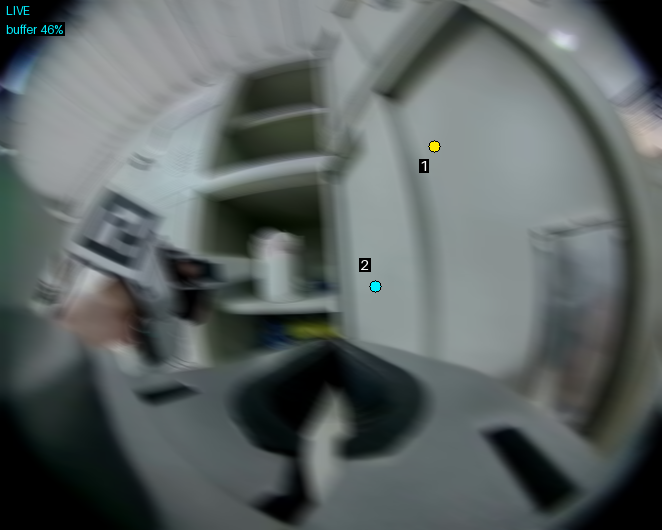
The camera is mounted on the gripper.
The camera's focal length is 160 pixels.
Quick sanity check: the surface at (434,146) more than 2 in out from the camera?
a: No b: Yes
b
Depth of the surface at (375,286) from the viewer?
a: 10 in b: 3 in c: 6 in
c
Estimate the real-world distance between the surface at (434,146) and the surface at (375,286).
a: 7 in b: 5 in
b
